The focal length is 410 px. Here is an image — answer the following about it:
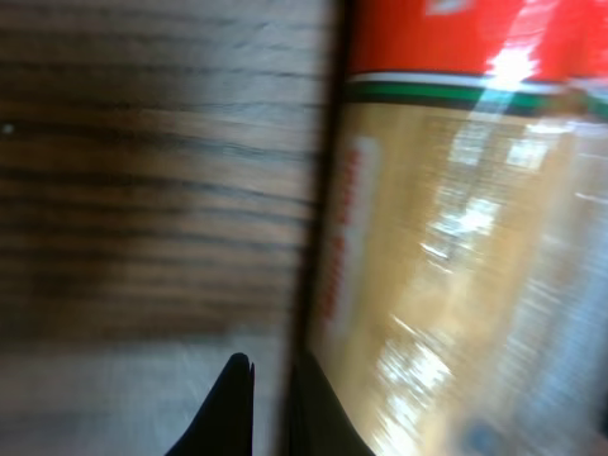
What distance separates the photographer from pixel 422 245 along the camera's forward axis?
0.269ft

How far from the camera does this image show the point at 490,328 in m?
0.088

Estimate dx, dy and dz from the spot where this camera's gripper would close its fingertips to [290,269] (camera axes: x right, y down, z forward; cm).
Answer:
(0.6, -2.3, 1.2)

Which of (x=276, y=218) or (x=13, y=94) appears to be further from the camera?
(x=276, y=218)

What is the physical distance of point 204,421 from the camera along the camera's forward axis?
63 mm

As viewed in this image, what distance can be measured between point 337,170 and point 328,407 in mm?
49

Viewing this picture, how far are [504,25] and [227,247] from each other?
0.231 ft

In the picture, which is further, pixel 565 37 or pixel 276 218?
pixel 276 218

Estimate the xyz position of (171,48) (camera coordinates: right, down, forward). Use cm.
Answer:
(-2.8, -3.8, 8.4)

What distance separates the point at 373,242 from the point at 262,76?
44 millimetres

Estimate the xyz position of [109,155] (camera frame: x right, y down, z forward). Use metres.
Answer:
(-0.042, -0.016, 0.085)

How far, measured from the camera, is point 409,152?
79 mm

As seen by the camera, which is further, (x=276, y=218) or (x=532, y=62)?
(x=276, y=218)

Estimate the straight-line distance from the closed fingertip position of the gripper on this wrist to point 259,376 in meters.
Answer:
0.018

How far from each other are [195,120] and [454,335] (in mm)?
71

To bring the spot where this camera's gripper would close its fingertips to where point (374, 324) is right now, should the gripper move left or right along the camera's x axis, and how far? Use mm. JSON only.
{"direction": "right", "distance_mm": 24}

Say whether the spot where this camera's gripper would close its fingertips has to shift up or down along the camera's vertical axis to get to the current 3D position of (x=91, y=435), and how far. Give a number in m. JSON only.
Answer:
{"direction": "down", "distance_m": 0.019}

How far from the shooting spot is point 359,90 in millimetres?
85

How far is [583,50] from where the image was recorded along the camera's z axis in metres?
0.074

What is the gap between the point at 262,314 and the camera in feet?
0.351

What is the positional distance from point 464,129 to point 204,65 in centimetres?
5.4

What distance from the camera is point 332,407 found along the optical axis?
0.232 feet

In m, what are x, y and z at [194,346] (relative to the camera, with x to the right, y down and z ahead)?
(-0.028, 0.030, 0.103)

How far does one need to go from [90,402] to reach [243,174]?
0.223ft

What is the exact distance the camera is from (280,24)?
9.1 centimetres
